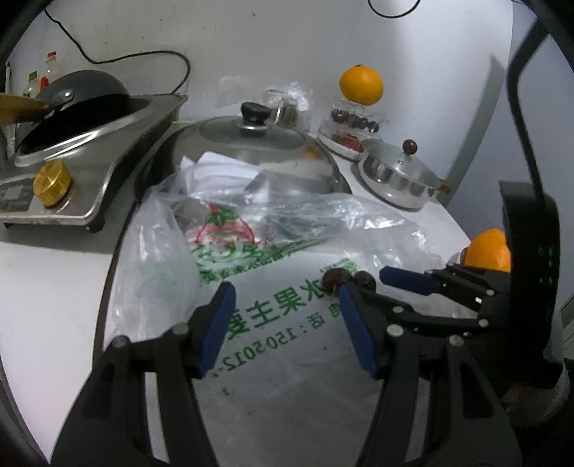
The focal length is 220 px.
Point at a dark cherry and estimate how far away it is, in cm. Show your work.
Position in the image: (333, 278)
Endpoints: (324, 291), (344, 268)
Span in pixels = sqrt((344 - 324)^2 + (291 - 268)^2) = 30 px
True span ≈ 2.7 cm
Depth = focal length * true span / span in pixels = 220 * 2.7 / 30 = 19.8 cm
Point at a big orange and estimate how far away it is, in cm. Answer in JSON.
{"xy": [361, 86], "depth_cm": 34.9}
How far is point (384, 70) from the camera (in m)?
0.444
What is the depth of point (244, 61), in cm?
40.4
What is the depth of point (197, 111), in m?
0.472
